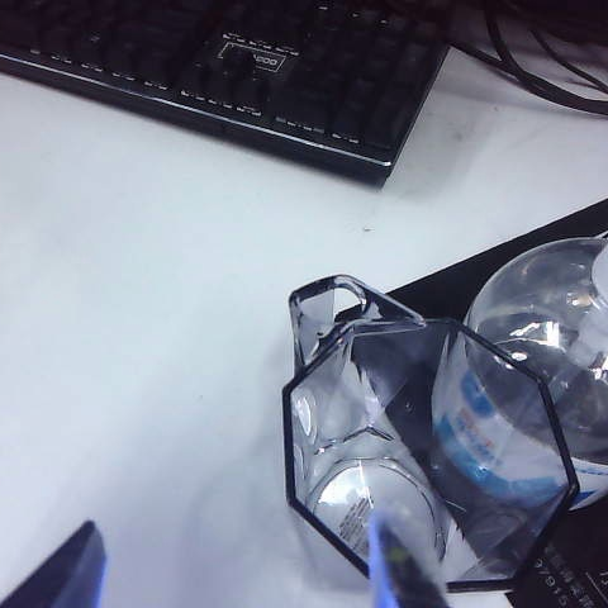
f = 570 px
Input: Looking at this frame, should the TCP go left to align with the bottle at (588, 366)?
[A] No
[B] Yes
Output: A
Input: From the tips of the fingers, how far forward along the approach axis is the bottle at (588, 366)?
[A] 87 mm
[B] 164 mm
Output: A
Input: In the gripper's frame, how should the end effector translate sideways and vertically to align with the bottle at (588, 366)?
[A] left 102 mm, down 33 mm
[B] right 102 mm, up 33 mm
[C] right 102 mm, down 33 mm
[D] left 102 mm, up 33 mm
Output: C
